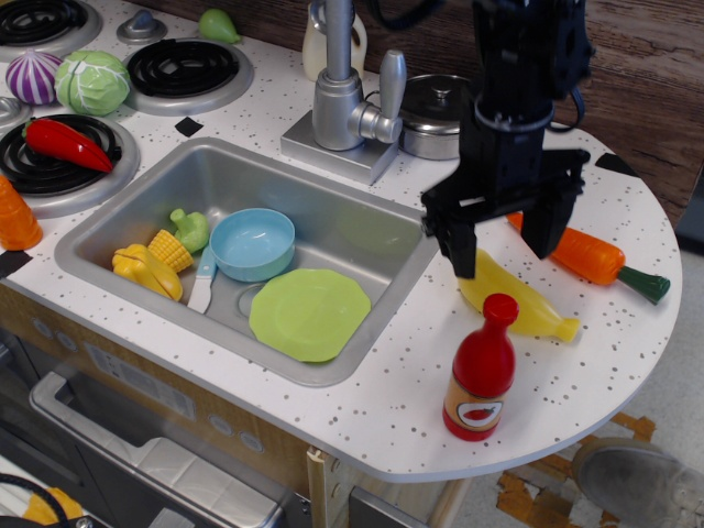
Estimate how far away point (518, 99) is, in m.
0.33
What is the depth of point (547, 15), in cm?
28.7
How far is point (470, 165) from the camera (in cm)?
38.5
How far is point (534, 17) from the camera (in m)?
0.28
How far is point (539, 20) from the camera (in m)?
0.29
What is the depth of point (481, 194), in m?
0.37
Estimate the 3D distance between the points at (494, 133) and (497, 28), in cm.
5.2
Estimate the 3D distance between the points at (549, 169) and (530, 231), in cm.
5.8
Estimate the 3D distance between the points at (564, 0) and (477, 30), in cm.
4.9
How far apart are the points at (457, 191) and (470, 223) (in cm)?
2.1
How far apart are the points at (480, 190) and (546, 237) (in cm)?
6.6
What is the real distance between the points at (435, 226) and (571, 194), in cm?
8.2
